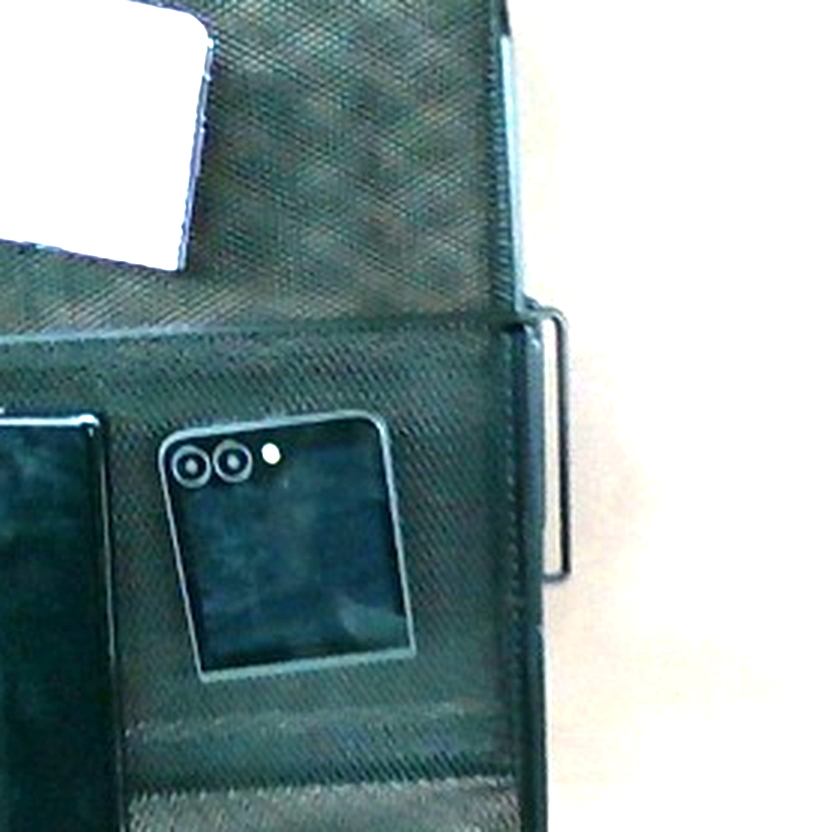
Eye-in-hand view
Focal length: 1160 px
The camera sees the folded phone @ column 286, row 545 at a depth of 19.6 in.
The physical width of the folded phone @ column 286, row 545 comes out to 3.7 in.
